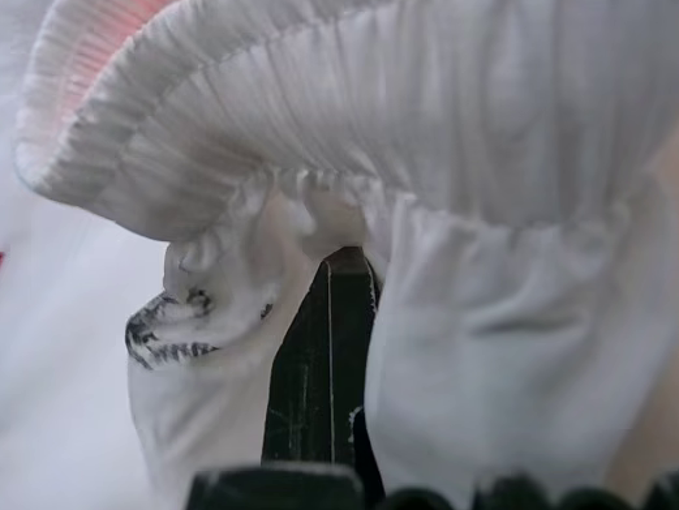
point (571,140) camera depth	0.08 meters
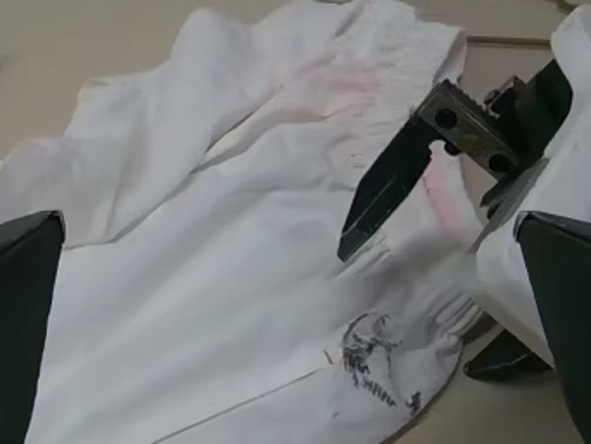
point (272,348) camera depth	0.26 meters
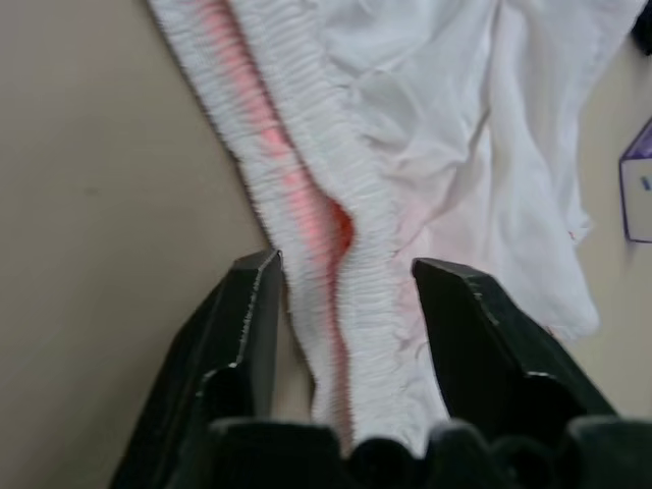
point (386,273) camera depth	0.13 meters
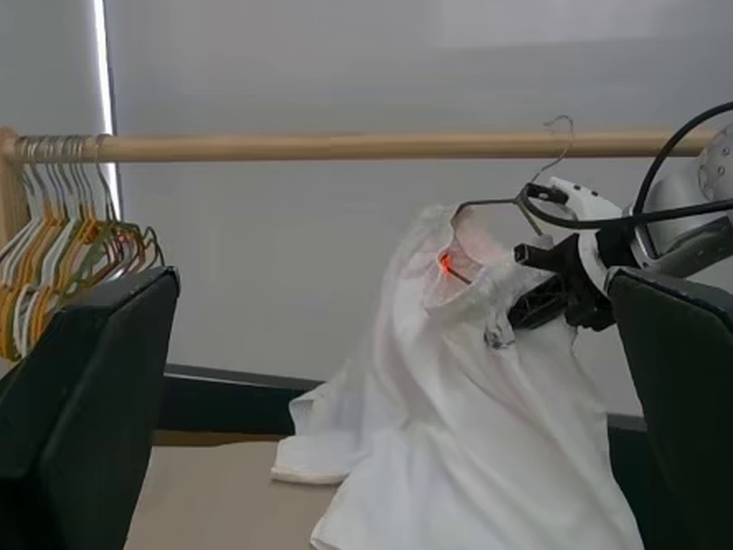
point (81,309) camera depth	0.08 meters
